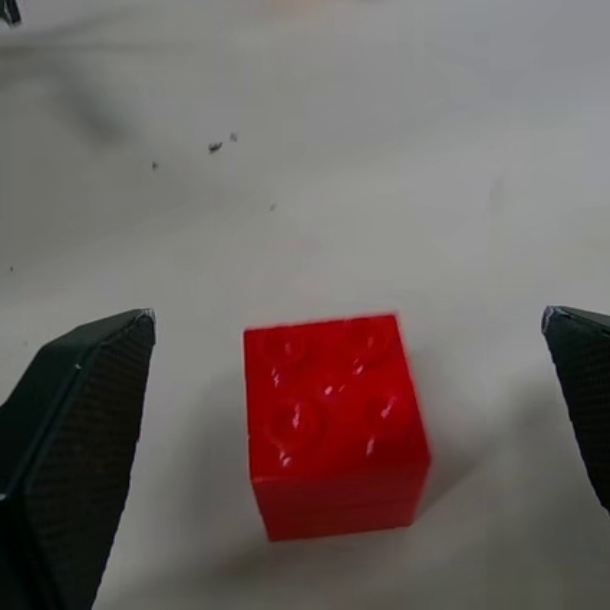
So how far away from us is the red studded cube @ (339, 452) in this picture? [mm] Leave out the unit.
88
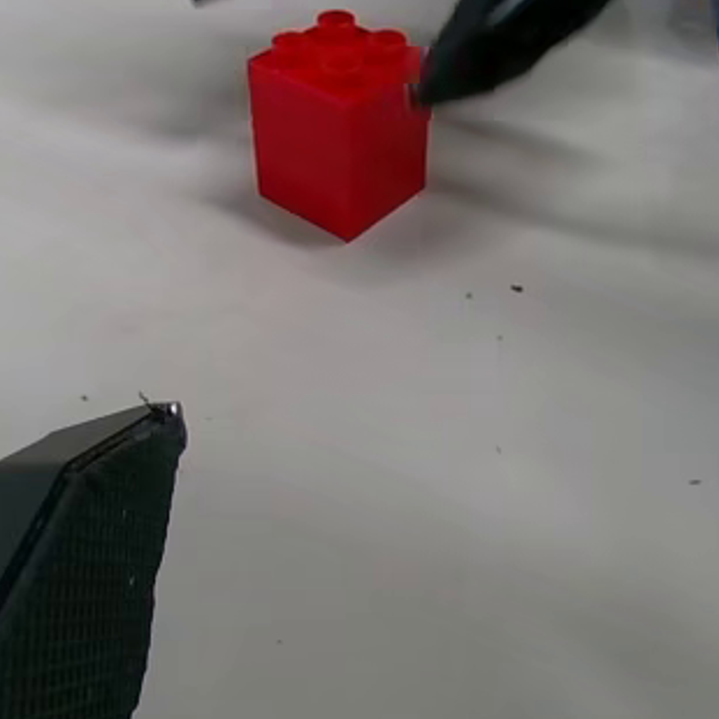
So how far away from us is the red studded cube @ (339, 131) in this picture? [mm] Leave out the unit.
203
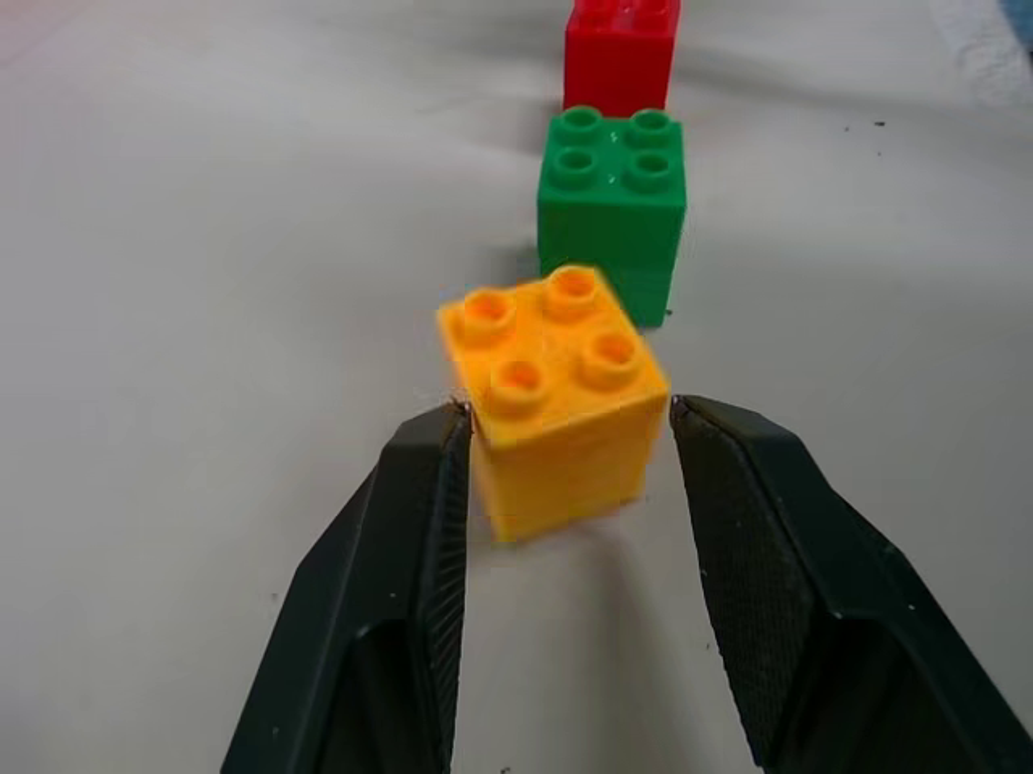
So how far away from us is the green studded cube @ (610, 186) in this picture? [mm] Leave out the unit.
134
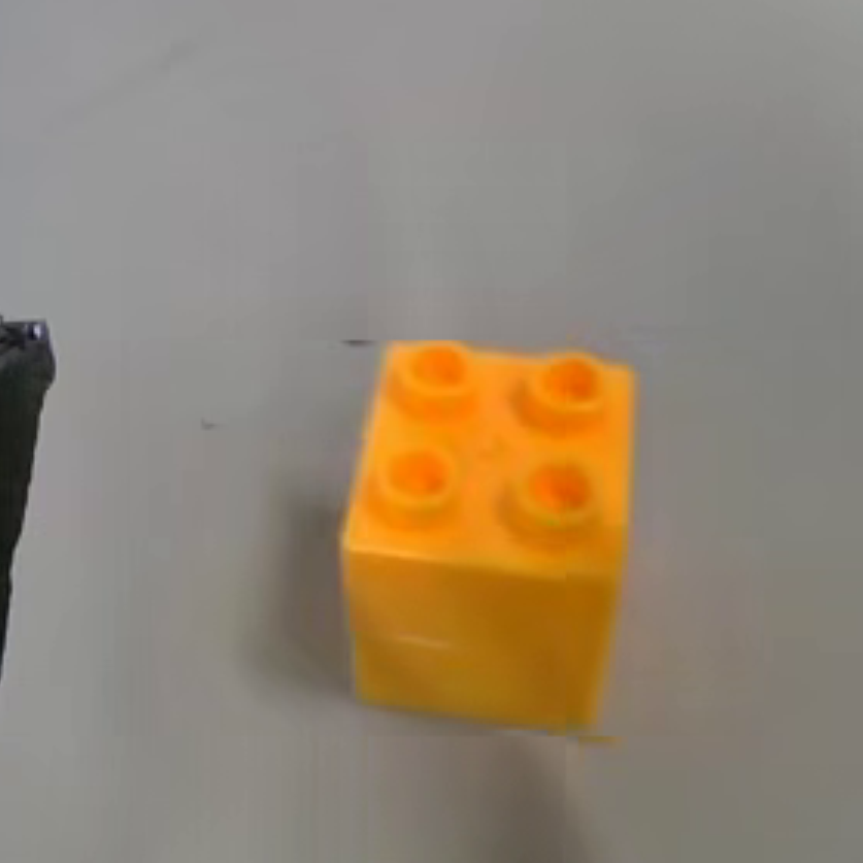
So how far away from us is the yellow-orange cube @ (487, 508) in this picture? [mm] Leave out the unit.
136
